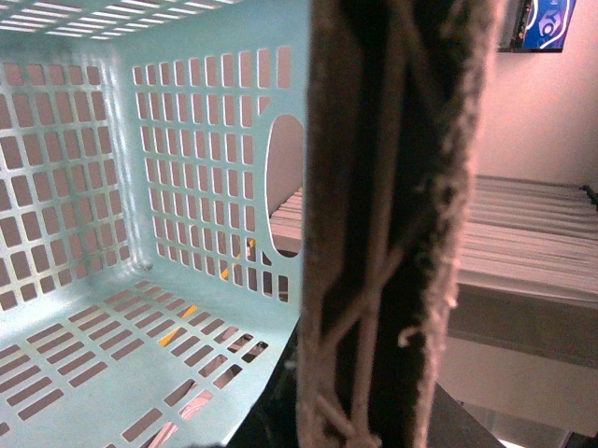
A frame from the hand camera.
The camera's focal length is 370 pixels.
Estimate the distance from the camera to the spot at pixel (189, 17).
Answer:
23.9cm.
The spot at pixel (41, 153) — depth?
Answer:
26.7cm.
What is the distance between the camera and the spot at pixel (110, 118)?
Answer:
30.3cm.
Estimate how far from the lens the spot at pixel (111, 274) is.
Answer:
33.8cm.
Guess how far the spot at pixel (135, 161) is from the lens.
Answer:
32.3cm.
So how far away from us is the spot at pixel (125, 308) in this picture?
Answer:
30.9cm.
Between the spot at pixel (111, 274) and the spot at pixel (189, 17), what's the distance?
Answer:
22.7cm.
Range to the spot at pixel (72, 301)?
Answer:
31.0cm.
